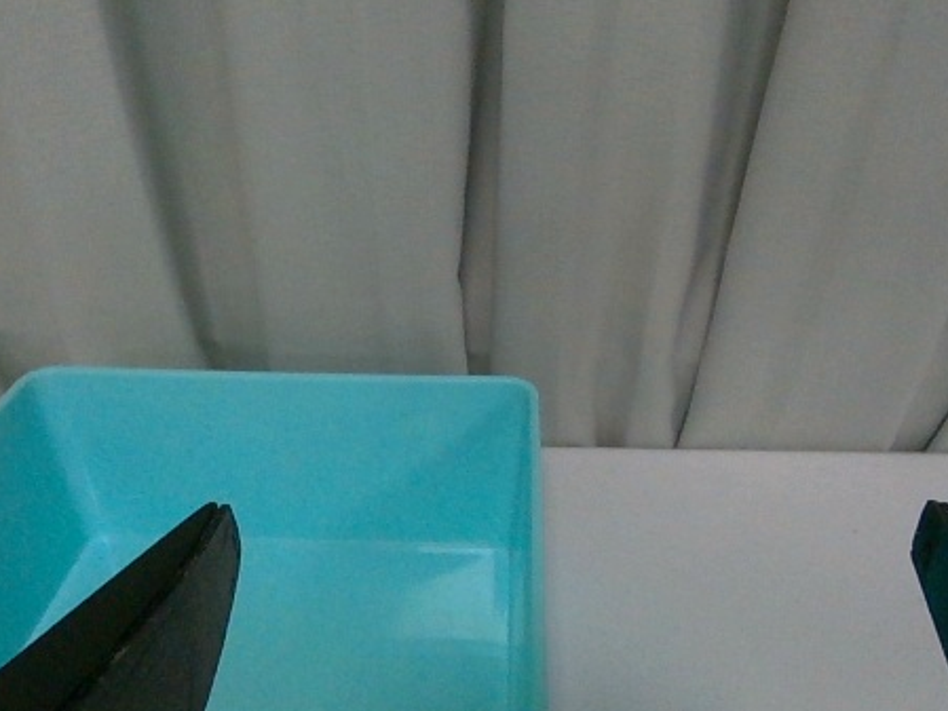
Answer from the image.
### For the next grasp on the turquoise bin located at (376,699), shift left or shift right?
left

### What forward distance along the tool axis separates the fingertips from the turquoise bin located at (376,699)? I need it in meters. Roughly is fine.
0.16

